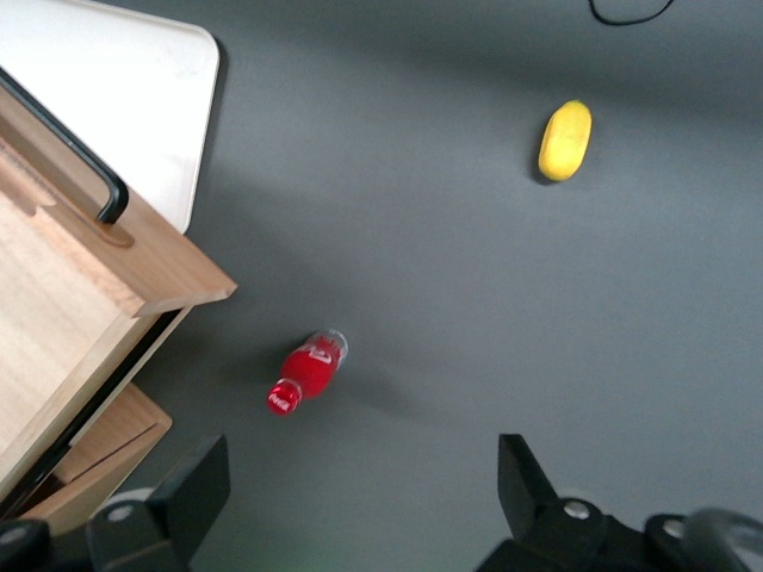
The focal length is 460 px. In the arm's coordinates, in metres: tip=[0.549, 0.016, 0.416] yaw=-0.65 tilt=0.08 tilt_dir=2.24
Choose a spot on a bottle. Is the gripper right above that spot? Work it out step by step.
Bottle: pixel (306, 372)
Going straight down, the gripper lands at: (408, 290)
Offset right in the image ≈ -0.098 m
Offset up in the image ≈ -0.066 m
Image right, in the arm's axes = (cos(yaw), sin(yaw)) = (cos(-0.65), sin(-0.65)) = (0.796, -0.605)
Image up, in the arm's axes = (-sin(yaw), cos(yaw)) = (0.605, 0.796)
Move = offset right × image right + offset up × image up = -0.098 × (0.796, -0.605) + (-0.066) × (0.605, 0.796) = (-0.118, 0.007) m
Target = tip + move = (0.549, 0.016) + (-0.118, 0.007) = (0.431, 0.023) m
Length of the move = √((-0.118)² + 0.007²) = 0.118 m
Lined up (within 0.02 m)? 0.118 ≥ 0.02, so no
